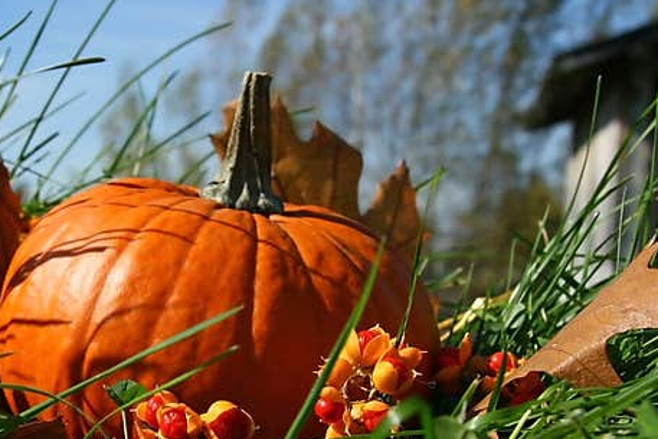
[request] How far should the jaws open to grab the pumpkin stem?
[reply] 0.016m
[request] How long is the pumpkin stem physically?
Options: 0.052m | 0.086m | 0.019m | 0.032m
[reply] 0.052m
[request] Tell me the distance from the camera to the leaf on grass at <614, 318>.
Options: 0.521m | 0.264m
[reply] 0.521m
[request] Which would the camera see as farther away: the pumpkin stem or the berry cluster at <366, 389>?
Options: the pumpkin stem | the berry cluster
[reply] the pumpkin stem
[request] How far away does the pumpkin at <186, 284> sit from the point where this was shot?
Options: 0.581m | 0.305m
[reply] 0.581m
